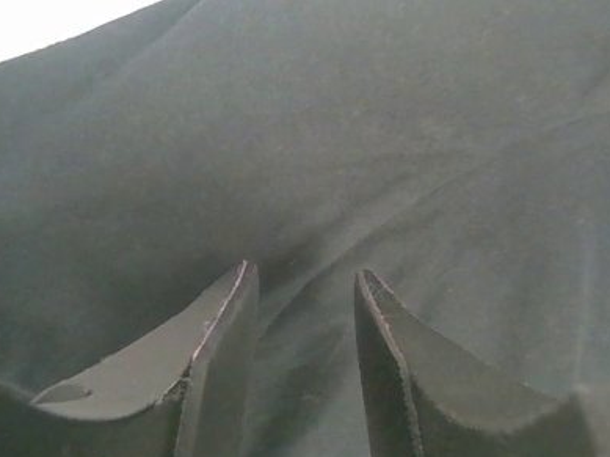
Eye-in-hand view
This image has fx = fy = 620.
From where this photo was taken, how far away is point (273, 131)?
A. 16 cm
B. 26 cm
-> A
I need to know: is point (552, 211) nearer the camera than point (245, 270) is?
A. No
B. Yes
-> A
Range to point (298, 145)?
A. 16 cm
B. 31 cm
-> A
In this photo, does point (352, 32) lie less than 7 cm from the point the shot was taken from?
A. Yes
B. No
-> B
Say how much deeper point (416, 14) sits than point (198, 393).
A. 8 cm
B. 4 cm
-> A
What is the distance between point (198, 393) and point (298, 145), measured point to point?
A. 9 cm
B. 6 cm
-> A
